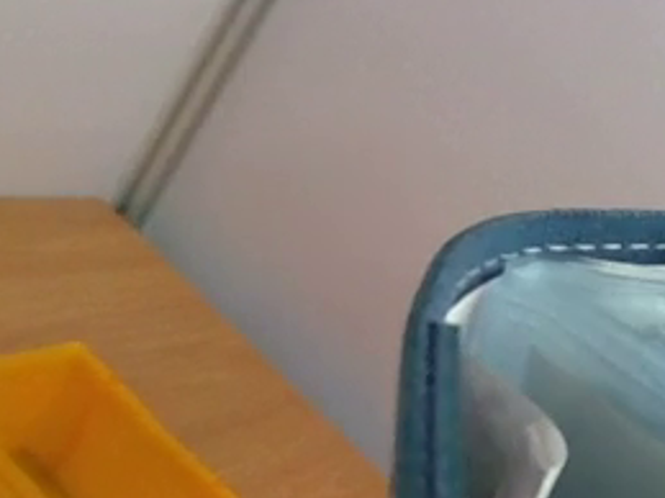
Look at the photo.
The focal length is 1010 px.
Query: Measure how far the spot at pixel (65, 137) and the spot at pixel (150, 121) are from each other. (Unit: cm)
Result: Just about 9.4 cm.
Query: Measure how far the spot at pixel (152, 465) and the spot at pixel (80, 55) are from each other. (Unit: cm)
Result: Just about 38.6 cm.
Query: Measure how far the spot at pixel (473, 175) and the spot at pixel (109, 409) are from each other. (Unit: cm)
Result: Just about 37.8 cm.
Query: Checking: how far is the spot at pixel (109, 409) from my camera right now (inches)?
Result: I'd estimate 22.5 in.
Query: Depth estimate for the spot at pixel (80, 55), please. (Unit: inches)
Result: Estimated at 32.1 in.
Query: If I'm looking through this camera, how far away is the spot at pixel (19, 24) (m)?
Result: The spot at pixel (19, 24) sits about 0.749 m away.
